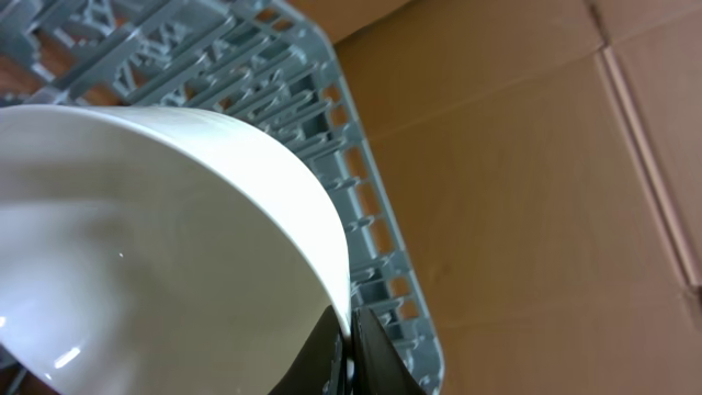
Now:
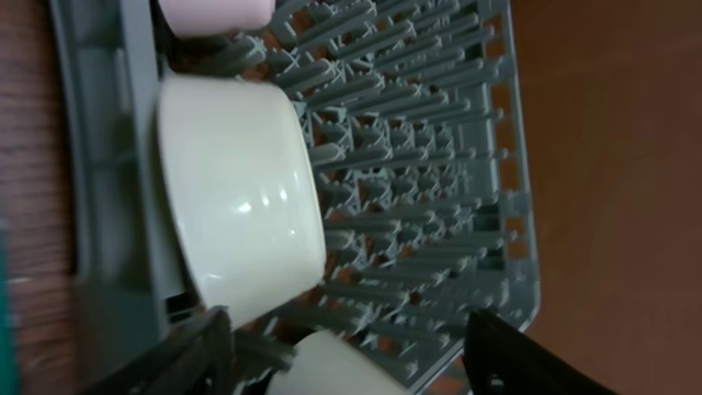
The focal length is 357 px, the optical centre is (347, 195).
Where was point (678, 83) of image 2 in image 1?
[497, 121]
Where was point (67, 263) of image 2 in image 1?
out of view
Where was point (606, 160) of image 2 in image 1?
[465, 196]
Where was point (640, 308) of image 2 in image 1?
[532, 325]
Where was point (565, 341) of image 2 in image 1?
[483, 377]
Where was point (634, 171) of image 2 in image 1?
[489, 201]
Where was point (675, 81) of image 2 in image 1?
[494, 120]
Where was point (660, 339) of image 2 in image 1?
[555, 348]
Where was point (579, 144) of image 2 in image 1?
[439, 186]
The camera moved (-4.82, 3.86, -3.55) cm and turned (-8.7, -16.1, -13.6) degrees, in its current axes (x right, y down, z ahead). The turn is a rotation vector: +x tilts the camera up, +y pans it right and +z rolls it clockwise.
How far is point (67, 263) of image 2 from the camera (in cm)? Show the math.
Match in image 1: out of view, so can't triangulate
Depth by eye ≈ 18.7 cm
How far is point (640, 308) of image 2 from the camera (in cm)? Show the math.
Match in image 1: (532, 325)
Lens distortion: small
Corrected for the turn = (532, 325) rotated by (8.7, 16.1, 13.6) degrees = (629, 343)
Shift in y = 343 - 308 = 35 px
Pixels from centre = 343 - 195 = 148 px
Depth = (focal length * move down - pixels from centre * move ahead) / shift = (357 * 3.86 - 148 * (-3.55)) / 35 = (1378.02 - (-525.4)) / 35 = 1903.42 / 35 = 54.4 cm
